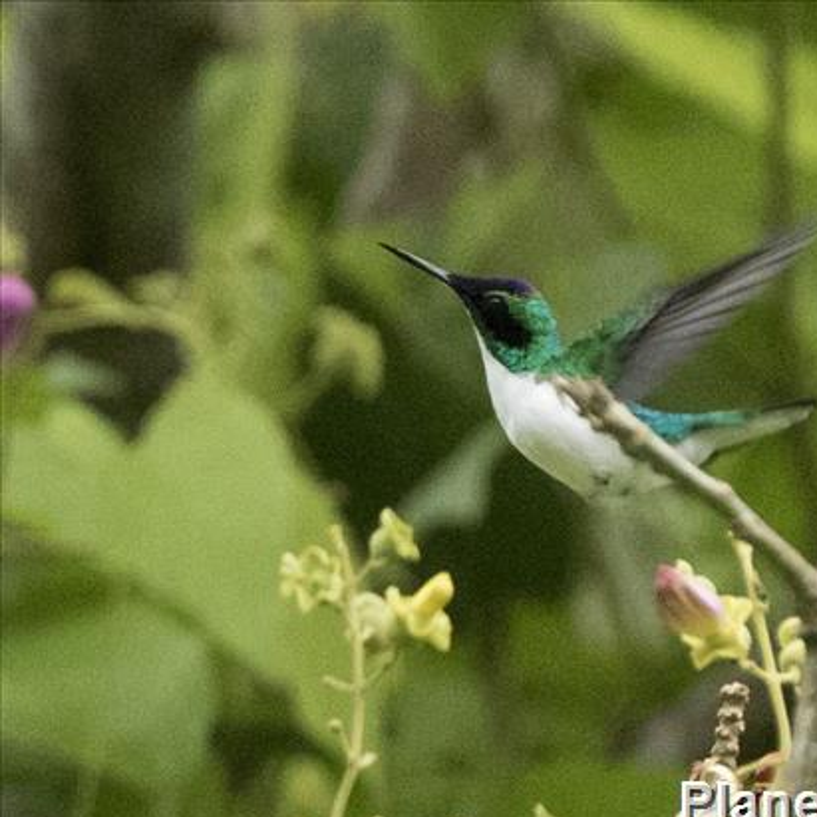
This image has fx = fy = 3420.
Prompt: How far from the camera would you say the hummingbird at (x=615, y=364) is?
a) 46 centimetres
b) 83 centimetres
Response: b

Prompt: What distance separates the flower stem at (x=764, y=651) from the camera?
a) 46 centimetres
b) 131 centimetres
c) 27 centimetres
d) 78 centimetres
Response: d

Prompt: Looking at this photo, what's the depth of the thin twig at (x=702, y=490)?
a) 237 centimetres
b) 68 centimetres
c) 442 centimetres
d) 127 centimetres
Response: b

